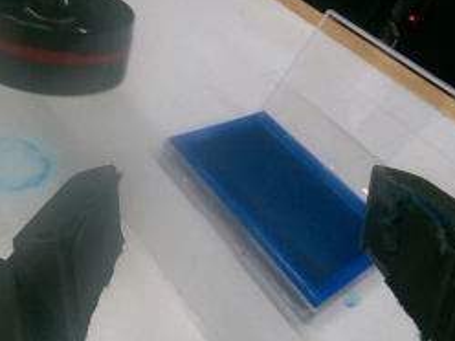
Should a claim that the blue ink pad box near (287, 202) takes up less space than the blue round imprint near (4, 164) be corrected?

yes

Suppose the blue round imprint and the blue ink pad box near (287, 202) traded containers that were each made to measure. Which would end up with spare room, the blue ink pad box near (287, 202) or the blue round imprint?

the blue round imprint

